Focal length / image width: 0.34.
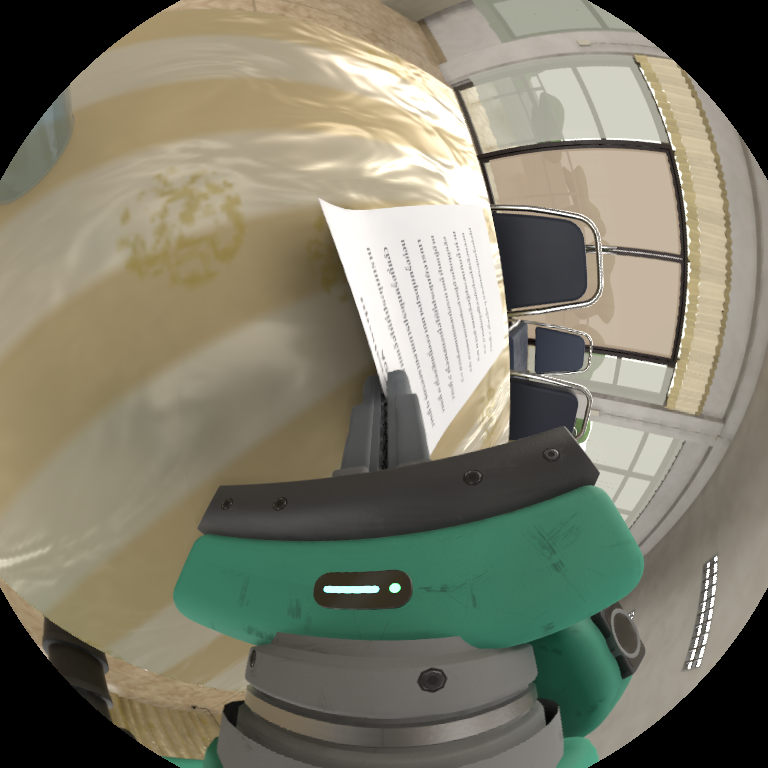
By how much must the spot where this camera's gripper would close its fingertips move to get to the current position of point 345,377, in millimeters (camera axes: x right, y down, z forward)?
(-26, -6, 5)

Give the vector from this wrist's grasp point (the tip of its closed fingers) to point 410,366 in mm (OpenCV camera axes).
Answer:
(17, -15, 46)

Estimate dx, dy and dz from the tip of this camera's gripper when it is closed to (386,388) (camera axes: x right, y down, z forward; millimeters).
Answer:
(-1, 1, -9)

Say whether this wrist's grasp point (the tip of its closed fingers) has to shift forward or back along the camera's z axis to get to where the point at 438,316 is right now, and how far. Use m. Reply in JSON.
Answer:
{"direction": "forward", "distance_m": 0.069}

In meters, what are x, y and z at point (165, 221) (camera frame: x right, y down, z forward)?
(-0.093, -0.069, 0.068)

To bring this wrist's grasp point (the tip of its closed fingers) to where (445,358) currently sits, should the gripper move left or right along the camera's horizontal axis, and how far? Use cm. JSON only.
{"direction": "right", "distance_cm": 5.5}

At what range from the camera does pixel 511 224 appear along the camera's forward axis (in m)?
0.612

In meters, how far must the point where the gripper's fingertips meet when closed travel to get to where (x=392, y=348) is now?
0.033

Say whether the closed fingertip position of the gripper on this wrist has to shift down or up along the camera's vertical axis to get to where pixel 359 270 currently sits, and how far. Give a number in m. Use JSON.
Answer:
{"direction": "up", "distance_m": 0.063}

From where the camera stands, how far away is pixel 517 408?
90.5cm

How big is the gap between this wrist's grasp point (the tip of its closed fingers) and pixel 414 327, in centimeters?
6.8

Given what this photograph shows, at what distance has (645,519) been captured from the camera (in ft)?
6.929

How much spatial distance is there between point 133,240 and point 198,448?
0.321ft

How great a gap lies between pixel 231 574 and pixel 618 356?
2.989 metres

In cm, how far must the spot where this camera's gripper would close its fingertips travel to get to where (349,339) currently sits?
3.7

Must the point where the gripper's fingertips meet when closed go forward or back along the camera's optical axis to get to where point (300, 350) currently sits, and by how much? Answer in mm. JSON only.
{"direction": "back", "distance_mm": 20}

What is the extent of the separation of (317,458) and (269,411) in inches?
1.76

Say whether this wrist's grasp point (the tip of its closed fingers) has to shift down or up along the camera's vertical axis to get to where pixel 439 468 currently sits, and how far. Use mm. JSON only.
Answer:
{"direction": "down", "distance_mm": 19}

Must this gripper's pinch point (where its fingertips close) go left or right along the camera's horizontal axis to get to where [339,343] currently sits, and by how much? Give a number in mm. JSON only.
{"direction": "left", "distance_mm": 29}

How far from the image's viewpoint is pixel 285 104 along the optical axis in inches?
3.25
